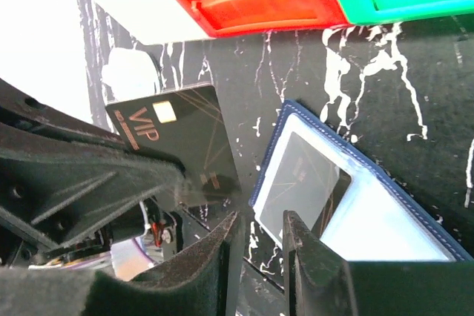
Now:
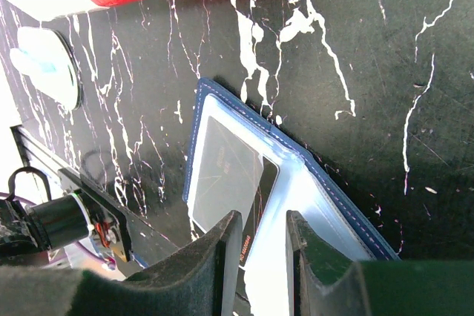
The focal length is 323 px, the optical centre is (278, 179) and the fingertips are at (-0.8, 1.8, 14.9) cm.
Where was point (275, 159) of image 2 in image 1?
[350, 171]
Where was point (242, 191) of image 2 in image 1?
[314, 197]
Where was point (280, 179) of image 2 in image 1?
[352, 188]
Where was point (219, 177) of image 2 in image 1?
[293, 184]
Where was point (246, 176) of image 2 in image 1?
[320, 185]
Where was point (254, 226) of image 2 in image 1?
[322, 228]
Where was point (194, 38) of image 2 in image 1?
[283, 67]
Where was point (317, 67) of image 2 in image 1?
[396, 97]
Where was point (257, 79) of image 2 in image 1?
[338, 103]
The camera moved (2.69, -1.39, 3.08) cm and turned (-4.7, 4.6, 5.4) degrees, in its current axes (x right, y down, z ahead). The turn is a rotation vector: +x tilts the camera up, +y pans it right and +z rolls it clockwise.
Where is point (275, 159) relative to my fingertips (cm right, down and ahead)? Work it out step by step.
Match in image 1: (350, 171)
Lens distortion: small
Without the rotation = (350, 171) rotated by (4.7, -4.6, -5.4) degrees = (321, 139)
Shift in x = 321 - 275 = 46 px
Pixels from centre = 321 - 278 = 43 px
Depth = (focal length * move right - pixels from centre * move ahead) / shift = (323 * 2.69 - 43 * 3.08) / 46 = (868.87 - 132.44) / 46 = 736.43 / 46 = 16.0 cm
Right of the camera = (x - centre x) * depth / focal length = (275 - 278) * 16.0 / 323 = -0.1 cm
Down from the camera = (y - centre y) * depth / focal length = (159 - 179) * 16.0 / 323 = -1.0 cm
From the fingertips = (right, down, depth) - fingertips = (-0.1, -1.0, 16.0) - (-0.8, 1.8, 14.9) = (0.7, -2.8, 1.1) cm
If I closed now, would that point be between the fingertips? no
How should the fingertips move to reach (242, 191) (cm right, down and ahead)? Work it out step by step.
Match in image 1: (314, 197)
Lens distortion: small
Without the rotation = (314, 197) rotated by (4.7, -4.6, -5.4) degrees = (288, 168)
Shift in x = 288 - 242 = 46 px
Pixels from centre = 288 - 278 = 10 px
Depth = (focal length * move right - pixels from centre * move ahead) / shift = (323 * 2.69 - 10 * 3.08) / 46 = (868.87 - 30.8) / 46 = 838.07 / 46 = 18.2 cm
Right of the camera = (x - centre x) * depth / focal length = (242 - 278) * 18.2 / 323 = -2.0 cm
Down from the camera = (y - centre y) * depth / focal length = (191 - 179) * 18.2 / 323 = 0.7 cm
From the fingertips = (right, down, depth) - fingertips = (-2.0, 0.7, 18.2) - (-0.8, 1.8, 14.9) = (-1.2, -1.1, 3.3) cm
If I closed now, would that point be between the fingertips? no
